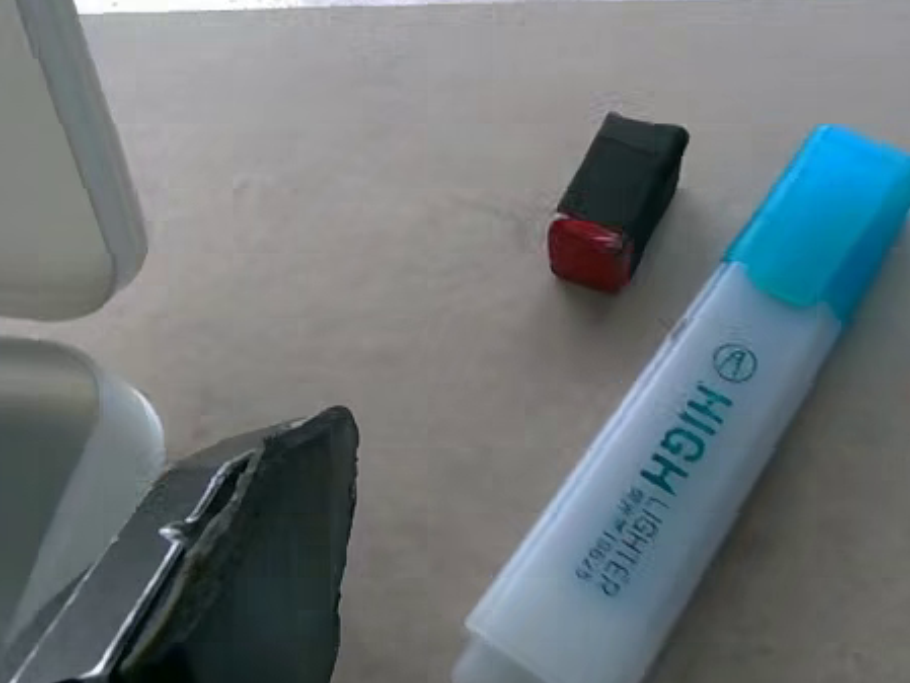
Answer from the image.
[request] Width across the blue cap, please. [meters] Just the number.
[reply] 0.023
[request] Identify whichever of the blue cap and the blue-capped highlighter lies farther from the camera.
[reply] blue cap
